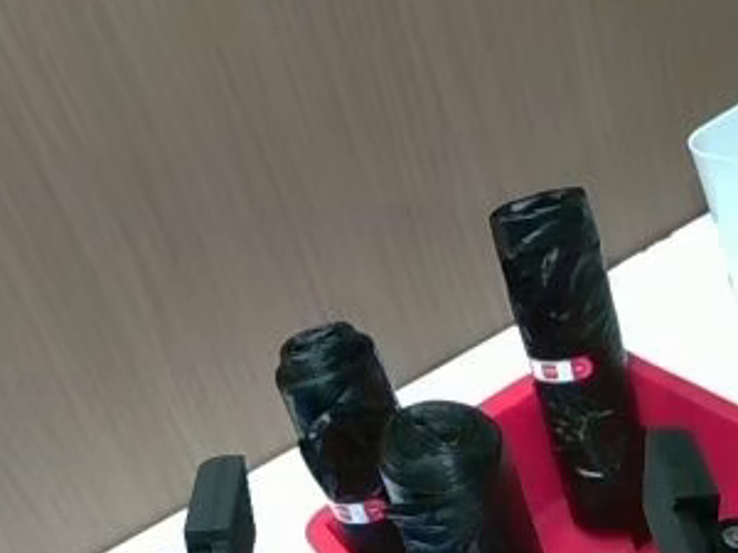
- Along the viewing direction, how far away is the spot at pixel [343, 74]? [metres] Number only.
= 0.575
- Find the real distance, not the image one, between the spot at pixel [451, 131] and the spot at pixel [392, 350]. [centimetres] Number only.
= 14.8
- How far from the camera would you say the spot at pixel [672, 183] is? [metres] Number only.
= 0.707
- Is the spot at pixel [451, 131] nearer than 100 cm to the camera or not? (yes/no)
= Yes
